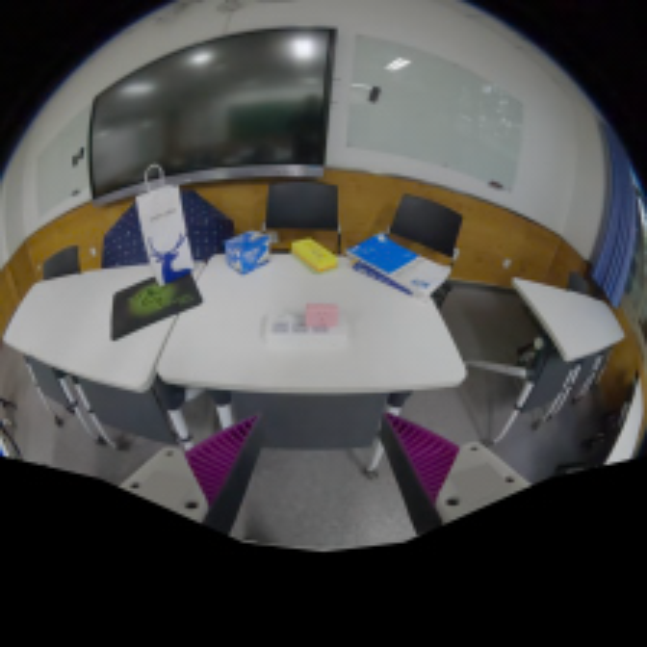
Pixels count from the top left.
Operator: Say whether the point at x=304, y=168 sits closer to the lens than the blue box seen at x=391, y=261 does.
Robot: no
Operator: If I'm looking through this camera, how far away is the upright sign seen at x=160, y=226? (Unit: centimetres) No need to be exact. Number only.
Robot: 56
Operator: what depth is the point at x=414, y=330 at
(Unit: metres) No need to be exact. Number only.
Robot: 0.62
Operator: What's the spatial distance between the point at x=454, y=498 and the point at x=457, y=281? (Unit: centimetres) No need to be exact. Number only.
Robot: 254
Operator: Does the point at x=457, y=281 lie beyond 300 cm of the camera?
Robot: no
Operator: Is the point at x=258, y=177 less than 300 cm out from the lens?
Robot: yes
